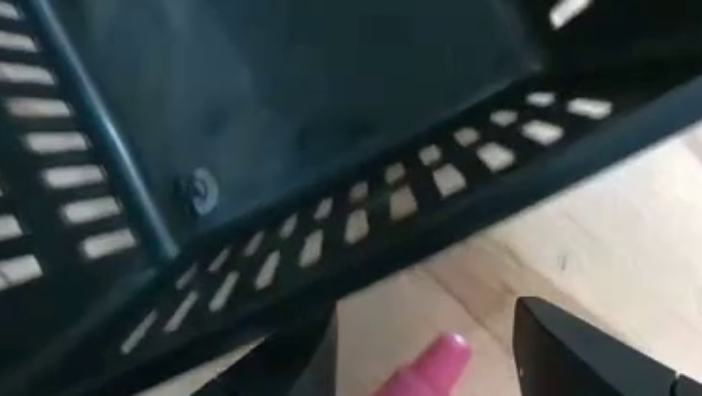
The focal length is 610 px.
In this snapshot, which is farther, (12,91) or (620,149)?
(12,91)

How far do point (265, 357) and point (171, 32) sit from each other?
0.08 metres

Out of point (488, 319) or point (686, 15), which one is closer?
point (686, 15)

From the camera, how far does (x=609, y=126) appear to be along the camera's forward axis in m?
0.07

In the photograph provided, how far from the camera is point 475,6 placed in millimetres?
120

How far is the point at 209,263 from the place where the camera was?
11.4 centimetres

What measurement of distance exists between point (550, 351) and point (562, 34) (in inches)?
2.33

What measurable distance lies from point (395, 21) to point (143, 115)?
5.4 cm

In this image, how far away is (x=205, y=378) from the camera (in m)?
0.13

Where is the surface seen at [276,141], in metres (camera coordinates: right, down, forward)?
(-0.015, -0.011, 0.126)

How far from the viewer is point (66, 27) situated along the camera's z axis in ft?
0.42

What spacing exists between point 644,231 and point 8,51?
125 millimetres

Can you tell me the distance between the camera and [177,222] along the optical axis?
12.6cm

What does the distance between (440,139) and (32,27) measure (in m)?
0.08

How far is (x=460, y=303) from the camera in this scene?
125mm

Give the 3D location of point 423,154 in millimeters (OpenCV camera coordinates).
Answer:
(13, -8, 111)

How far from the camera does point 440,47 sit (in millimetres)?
121

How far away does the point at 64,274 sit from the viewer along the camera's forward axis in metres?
0.10

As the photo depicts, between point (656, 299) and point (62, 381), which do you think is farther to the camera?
point (656, 299)

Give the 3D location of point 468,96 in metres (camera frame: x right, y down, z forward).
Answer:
(0.023, -0.020, 0.121)
